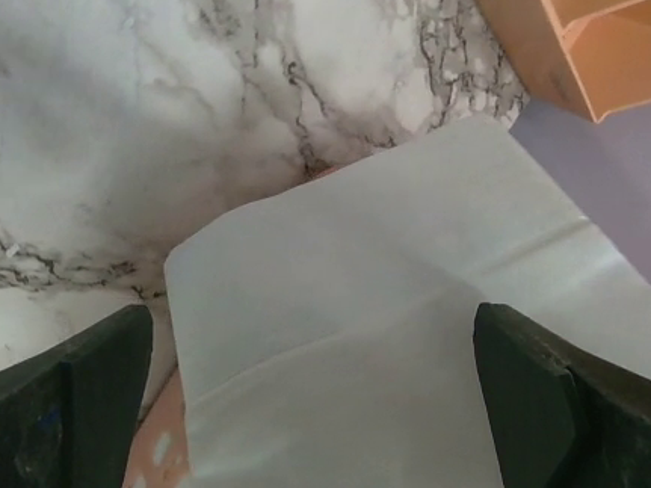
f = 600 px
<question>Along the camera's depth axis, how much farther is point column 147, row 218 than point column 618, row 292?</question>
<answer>3.1 inches.</answer>
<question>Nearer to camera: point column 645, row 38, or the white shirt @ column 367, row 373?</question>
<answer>That would be the white shirt @ column 367, row 373.</answer>
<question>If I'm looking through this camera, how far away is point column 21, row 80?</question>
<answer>Roughly 6.5 inches from the viewpoint.</answer>
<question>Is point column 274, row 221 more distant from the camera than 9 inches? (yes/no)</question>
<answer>no</answer>
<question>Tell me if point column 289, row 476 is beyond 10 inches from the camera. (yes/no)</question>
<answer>no</answer>
